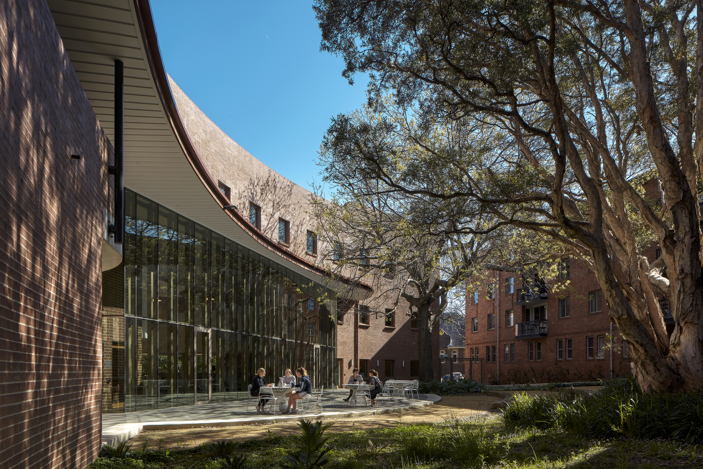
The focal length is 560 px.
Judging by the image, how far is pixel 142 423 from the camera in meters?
11.9

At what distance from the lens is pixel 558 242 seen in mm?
19406

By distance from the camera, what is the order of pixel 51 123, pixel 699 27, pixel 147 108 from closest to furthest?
pixel 51 123 < pixel 147 108 < pixel 699 27

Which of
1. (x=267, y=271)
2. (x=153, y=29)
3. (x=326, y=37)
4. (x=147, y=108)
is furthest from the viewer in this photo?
(x=267, y=271)

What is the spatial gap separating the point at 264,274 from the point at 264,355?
328 cm

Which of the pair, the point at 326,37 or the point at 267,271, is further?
the point at 267,271

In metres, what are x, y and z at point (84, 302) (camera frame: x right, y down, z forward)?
(-3.56, 0.91, 7.48)

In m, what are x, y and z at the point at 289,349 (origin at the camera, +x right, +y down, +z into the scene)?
(-2.78, 5.21, 25.31)

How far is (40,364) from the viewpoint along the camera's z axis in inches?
216

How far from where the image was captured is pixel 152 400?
1480cm

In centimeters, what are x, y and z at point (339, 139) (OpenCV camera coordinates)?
(-32, -243, 1440)

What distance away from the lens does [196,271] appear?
690 inches

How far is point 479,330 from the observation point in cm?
5038

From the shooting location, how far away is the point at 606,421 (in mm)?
9109

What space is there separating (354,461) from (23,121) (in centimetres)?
524

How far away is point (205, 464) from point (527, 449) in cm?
462

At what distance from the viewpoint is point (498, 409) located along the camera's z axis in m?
16.6

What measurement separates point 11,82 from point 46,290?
2.12m

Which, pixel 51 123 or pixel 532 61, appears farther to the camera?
pixel 532 61

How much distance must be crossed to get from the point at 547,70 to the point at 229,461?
987 centimetres

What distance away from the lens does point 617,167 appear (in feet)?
42.8

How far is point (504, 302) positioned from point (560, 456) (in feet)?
131
